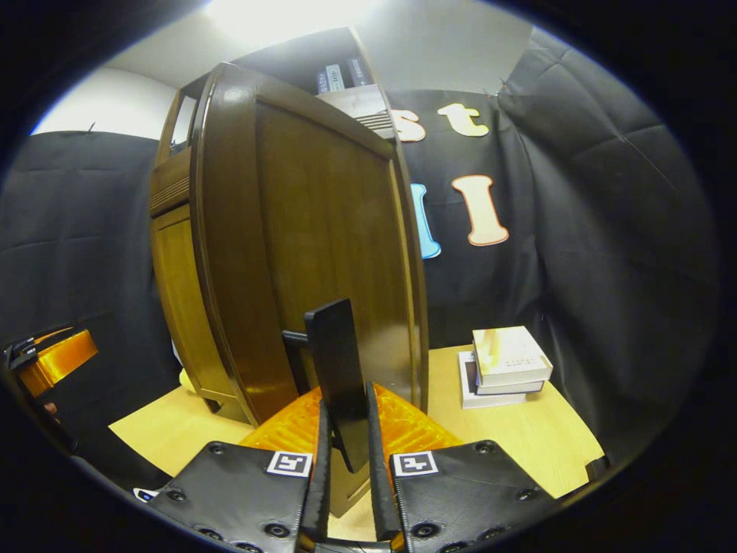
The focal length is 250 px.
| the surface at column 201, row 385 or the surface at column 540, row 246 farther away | the surface at column 540, row 246 |
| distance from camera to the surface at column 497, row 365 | 6.4 inches |
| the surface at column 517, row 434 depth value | 4.5 inches |
